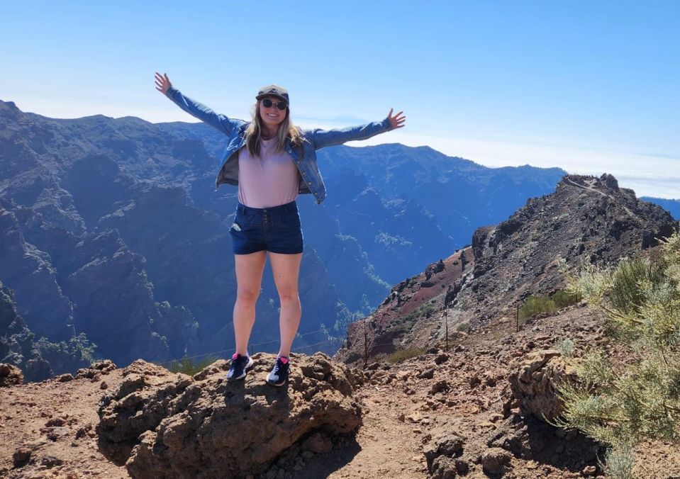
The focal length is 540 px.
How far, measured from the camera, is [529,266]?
35.9 meters

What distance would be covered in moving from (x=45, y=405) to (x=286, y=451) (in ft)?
15.1

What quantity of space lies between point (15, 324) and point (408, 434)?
83.0 meters

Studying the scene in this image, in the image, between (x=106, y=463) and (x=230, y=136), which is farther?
(x=106, y=463)

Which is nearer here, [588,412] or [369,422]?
[588,412]

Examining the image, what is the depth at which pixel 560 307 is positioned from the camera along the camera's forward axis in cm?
1641

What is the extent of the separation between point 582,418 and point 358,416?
2.19m

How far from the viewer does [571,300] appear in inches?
620

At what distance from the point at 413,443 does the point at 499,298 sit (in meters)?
29.9

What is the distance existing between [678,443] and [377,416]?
2.92 meters

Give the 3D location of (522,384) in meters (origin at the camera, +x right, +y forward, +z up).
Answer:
(1.45, 4.30, -1.15)

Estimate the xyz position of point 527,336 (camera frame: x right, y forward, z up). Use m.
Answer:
(2.96, 8.58, -1.54)

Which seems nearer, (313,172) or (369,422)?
(313,172)

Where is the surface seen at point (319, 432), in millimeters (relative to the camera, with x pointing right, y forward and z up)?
(-183, 4859, -1724)

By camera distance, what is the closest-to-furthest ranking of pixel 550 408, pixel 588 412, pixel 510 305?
pixel 588 412 → pixel 550 408 → pixel 510 305

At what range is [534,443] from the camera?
3959 millimetres

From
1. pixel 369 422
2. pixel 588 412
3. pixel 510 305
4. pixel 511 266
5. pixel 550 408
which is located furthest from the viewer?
pixel 511 266

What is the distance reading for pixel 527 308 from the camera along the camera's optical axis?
65.5ft

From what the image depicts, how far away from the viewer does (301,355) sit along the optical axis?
5.81 m

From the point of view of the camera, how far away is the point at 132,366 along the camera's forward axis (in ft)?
22.6

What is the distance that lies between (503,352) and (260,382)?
3.77m

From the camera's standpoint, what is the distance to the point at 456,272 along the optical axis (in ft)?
182

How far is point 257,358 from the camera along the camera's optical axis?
5375 millimetres
